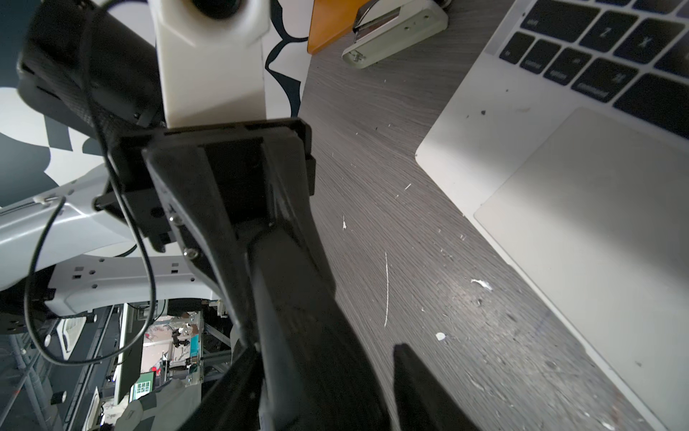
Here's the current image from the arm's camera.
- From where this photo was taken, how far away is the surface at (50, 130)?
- Depth: 46.5 centimetres.
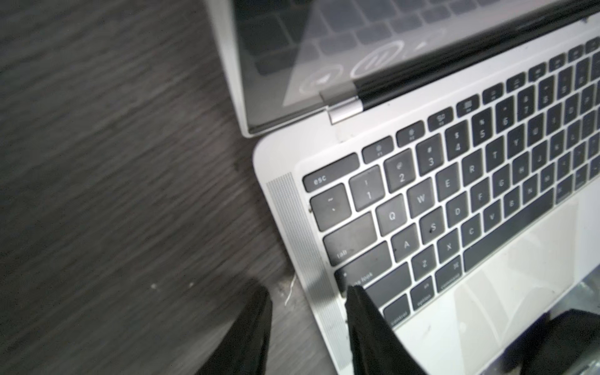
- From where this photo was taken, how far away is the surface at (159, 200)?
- Depth: 7.2 centimetres.
